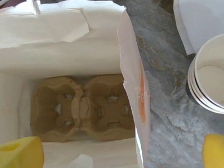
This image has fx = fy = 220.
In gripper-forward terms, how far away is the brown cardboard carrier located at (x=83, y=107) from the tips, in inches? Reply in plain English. Moving straight along its axis, the tool tip reaches the level of the brown cardboard carrier located at (x=83, y=107) after 8.5 in.
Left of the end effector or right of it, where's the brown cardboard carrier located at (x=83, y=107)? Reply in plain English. Aligning the TCP with the brown cardboard carrier located at (x=83, y=107) requires a shift to the left.
